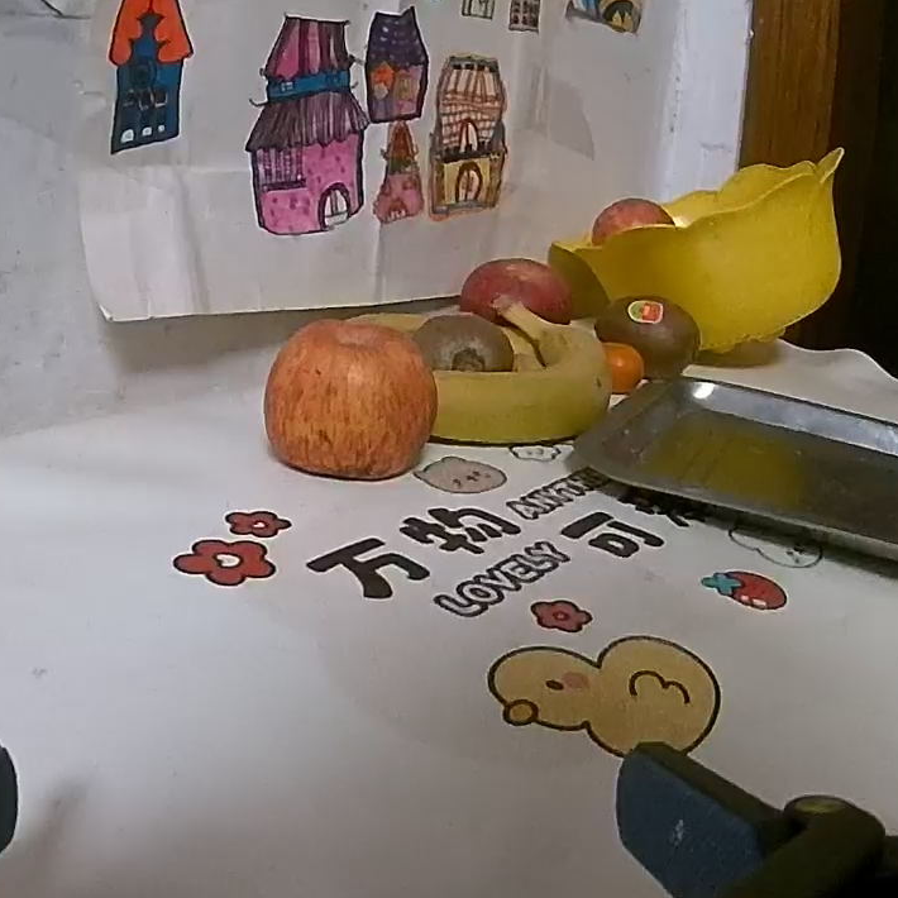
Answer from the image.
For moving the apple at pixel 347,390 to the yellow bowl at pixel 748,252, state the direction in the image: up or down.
up
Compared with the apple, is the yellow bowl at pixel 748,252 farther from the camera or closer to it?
farther
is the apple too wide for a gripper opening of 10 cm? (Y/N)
N.
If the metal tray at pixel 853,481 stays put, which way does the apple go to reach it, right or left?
right
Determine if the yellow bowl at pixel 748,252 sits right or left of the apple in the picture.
right
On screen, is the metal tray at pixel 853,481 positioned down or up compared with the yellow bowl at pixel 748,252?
down
